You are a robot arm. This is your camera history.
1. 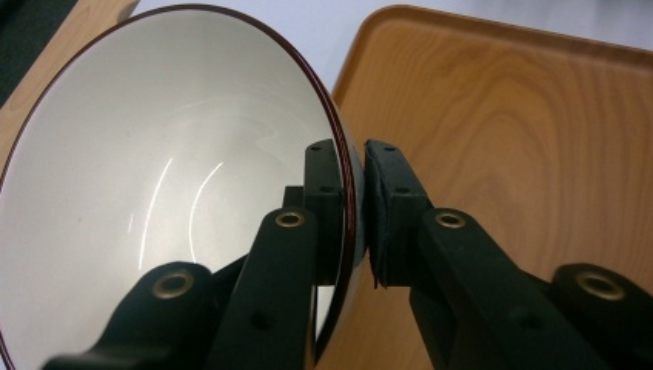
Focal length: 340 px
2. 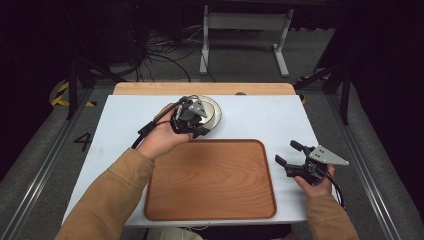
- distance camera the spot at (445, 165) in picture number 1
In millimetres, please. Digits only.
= 245
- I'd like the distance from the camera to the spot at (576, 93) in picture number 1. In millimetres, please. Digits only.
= 251
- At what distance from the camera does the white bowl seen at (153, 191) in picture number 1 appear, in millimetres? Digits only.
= 147
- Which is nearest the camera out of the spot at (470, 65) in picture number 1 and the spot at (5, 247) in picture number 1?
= spot at (5, 247) in picture number 1
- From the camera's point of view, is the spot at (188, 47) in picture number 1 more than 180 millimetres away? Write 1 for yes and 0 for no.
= 0
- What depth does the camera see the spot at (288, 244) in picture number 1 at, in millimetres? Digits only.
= 67
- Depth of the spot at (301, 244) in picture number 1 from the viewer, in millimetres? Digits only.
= 67
